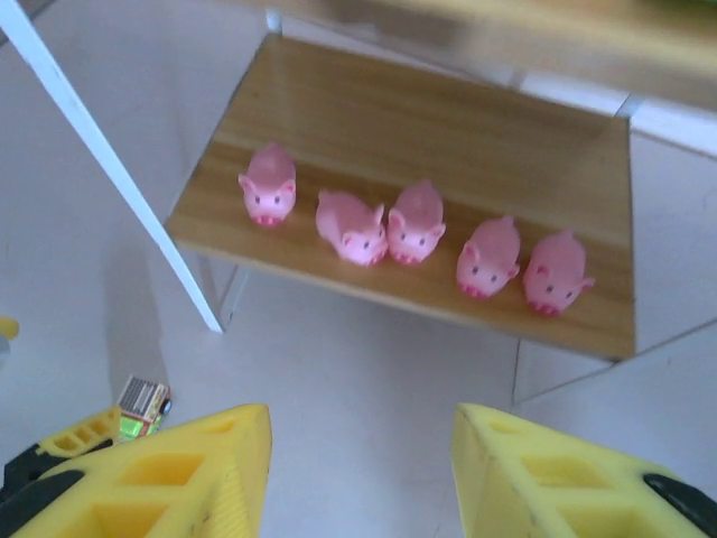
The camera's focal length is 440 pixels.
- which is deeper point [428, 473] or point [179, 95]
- point [179, 95]
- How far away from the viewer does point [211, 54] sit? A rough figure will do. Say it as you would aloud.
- five hundred fifty-nine millimetres
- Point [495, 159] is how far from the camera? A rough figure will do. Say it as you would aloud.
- three hundred nine millimetres
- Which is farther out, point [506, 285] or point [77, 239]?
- point [77, 239]
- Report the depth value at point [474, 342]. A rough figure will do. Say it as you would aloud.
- four hundred nineteen millimetres
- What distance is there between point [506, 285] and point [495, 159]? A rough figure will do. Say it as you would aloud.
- ninety-nine millimetres
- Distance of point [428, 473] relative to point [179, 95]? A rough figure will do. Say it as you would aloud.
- four hundred ninety-three millimetres
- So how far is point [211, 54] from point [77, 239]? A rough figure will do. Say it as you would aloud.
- two hundred eighty-nine millimetres
